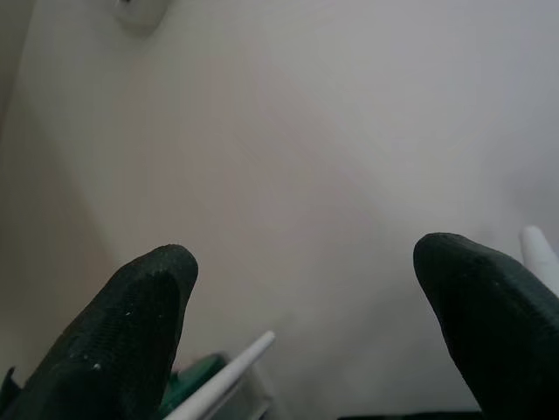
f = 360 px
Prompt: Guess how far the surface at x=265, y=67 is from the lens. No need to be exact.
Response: 84 cm

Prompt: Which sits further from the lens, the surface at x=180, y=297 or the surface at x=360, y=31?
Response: the surface at x=360, y=31

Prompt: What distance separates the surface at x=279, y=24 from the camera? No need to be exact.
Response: 82 cm

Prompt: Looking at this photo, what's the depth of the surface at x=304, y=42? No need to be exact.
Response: 80 cm

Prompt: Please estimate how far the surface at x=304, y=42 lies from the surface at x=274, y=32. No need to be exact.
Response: 8 cm

